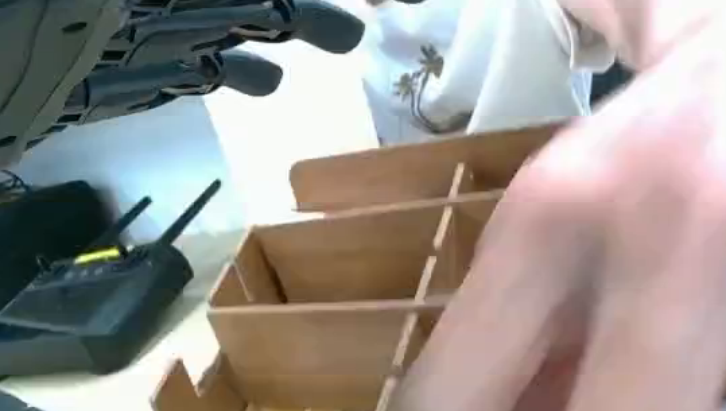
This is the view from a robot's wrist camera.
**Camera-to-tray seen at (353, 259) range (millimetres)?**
253 mm

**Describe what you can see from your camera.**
A brown wooden organizer with divided compartments sits on a pale surface beside a black device with two antennas, with a blurry human hand in the foreground, dark robotic fingers at the upper left and a person in a white shirt behind.

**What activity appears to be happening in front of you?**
A person seems to be reaching toward or handling something near a wooden organizer, though the exact task isn't clear.

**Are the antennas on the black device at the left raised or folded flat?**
The antennas are raised, sticking up at an angle.

